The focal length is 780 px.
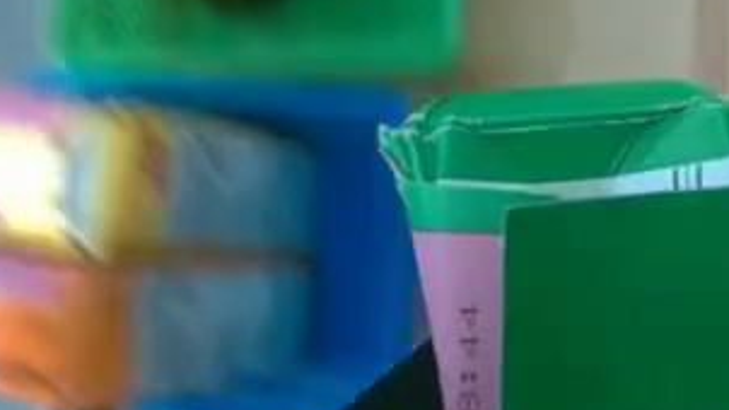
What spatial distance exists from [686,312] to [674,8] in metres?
0.237

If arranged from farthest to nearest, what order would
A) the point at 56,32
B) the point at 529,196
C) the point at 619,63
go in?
the point at 56,32 > the point at 619,63 > the point at 529,196

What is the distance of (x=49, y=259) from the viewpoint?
0.205 meters

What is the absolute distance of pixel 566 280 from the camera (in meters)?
0.061

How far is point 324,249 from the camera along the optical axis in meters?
0.309

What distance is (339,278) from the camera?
0.307 m

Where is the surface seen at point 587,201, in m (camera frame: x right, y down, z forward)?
(0.018, 0.000, 0.060)

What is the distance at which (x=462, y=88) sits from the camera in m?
0.298

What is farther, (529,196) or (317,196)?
(317,196)

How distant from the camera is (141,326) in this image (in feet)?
0.722

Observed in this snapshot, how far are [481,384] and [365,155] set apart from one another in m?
0.240

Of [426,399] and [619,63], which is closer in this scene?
[426,399]

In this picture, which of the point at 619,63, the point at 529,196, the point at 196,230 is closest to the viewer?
the point at 529,196

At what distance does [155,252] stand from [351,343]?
0.336 ft

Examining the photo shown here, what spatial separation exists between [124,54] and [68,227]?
0.372ft

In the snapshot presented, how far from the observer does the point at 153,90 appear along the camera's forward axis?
11.23 inches

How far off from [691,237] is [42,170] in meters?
0.178

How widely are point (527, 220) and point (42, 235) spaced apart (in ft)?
0.558

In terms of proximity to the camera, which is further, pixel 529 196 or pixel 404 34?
pixel 404 34

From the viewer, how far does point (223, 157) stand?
0.814 ft

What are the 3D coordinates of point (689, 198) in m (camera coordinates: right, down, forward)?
(0.026, -0.001, 0.059)

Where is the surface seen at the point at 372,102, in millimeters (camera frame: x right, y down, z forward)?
(4, -33, 254)

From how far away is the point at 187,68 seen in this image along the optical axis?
11.02 inches
